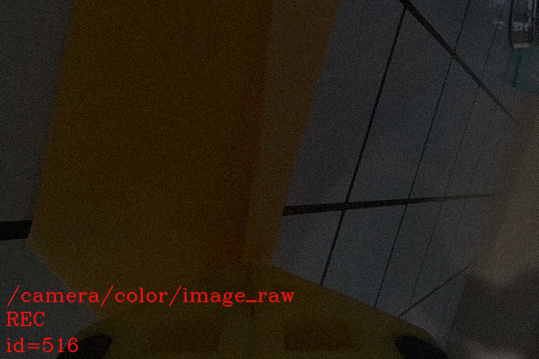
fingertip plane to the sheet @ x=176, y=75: 0.034 m
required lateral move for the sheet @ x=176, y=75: Left
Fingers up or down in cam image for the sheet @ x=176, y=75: Up
